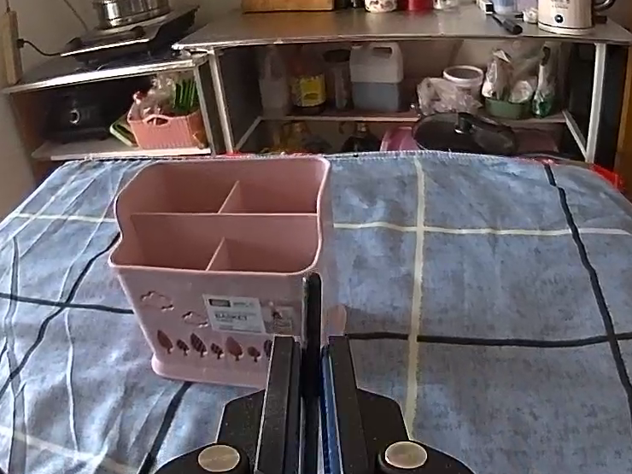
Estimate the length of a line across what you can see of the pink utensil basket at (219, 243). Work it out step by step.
Actual size ≈ 17.1 cm
Edges: (219, 158), (222, 383)
Apparent size = √((222 - 219)² + (383 - 158)²) = 225 px
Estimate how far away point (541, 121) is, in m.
1.472
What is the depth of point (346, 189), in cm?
60.0
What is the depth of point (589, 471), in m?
0.270
